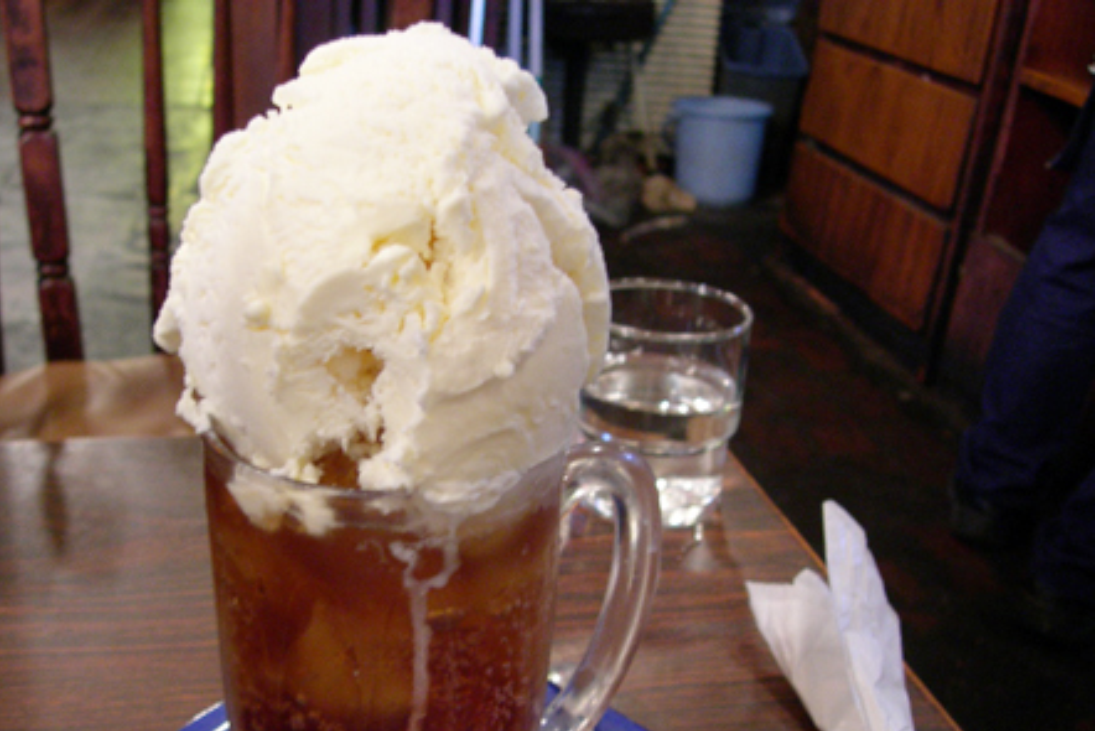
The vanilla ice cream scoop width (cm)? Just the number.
12.4

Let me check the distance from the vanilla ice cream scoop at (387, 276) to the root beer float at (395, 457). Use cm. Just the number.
5.0

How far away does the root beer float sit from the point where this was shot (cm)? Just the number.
47.0

